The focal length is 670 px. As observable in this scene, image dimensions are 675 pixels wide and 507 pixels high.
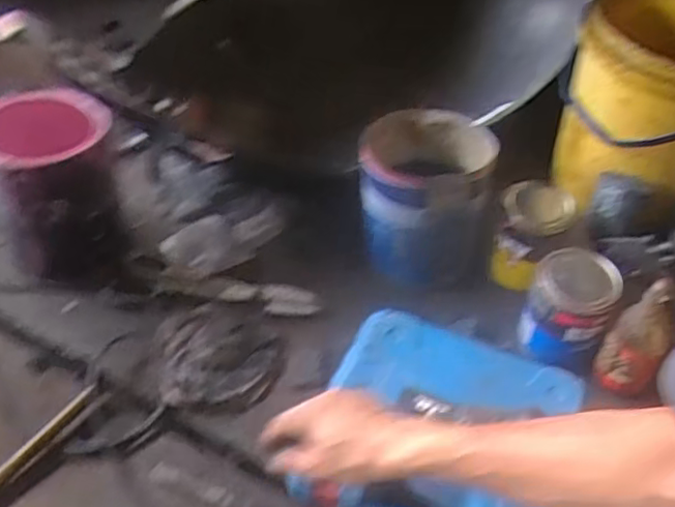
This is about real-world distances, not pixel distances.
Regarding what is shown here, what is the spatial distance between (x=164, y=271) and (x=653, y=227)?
683 mm

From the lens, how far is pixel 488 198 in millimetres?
832

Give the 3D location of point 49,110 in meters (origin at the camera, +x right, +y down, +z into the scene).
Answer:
(-0.363, -0.182, 0.878)

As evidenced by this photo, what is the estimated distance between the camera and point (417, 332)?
31.04 inches

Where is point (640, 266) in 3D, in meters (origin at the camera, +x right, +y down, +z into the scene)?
(0.408, 0.018, 0.868)

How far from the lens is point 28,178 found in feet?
2.661

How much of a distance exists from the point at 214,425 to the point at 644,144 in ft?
2.141

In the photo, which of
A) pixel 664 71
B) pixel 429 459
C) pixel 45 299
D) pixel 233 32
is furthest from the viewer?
pixel 233 32

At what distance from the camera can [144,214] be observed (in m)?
0.995

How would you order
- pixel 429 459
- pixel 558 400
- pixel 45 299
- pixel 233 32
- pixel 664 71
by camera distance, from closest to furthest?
pixel 429 459 < pixel 558 400 < pixel 664 71 < pixel 45 299 < pixel 233 32

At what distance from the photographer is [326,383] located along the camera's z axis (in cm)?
82.0

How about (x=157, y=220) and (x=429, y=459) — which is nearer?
(x=429, y=459)

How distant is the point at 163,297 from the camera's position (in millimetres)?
913

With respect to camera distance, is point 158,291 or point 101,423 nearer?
point 101,423

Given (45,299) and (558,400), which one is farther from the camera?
(45,299)

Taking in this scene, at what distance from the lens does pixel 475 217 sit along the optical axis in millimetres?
847

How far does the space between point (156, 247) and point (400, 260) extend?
35.0 centimetres

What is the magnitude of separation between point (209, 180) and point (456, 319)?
40.0cm

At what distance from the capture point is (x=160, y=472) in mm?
748

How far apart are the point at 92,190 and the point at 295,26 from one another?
40.6 cm

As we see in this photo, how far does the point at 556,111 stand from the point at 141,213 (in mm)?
641

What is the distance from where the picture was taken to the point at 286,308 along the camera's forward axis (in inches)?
35.03

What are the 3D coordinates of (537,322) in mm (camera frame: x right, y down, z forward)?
(246, 85, 806)
